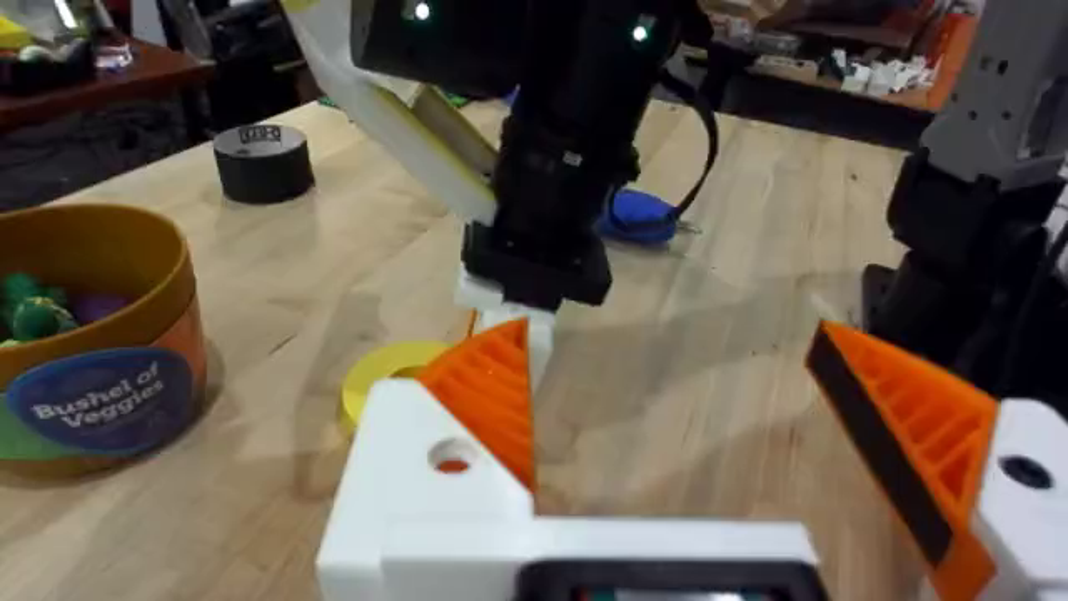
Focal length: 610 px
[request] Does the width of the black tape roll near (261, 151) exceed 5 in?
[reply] nope
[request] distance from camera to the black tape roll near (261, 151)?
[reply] about 22.6 in
